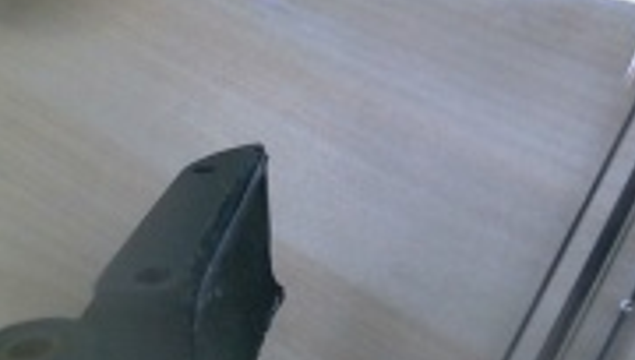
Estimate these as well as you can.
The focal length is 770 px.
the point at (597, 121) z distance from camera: 11.5 cm
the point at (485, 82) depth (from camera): 12.5 cm
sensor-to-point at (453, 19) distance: 13.2 cm
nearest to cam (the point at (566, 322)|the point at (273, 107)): the point at (566, 322)
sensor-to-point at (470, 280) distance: 11.5 cm
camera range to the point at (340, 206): 12.7 cm
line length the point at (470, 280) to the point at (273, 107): 4.9 cm
